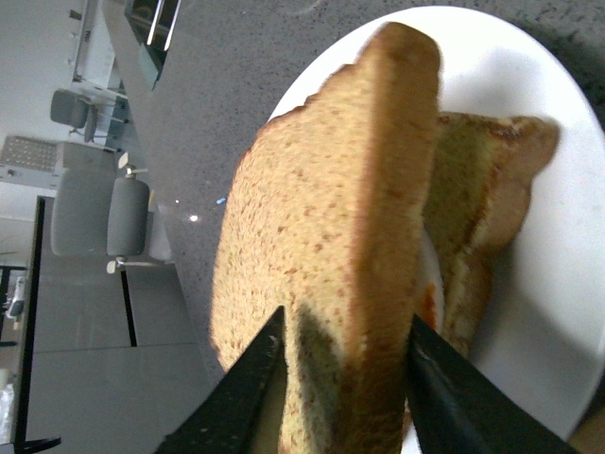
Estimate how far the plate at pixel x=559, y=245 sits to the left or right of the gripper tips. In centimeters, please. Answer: right: 6 cm
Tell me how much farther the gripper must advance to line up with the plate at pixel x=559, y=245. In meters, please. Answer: roughly 0.01 m
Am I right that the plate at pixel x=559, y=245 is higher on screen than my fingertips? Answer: yes
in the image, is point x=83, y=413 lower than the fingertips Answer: yes
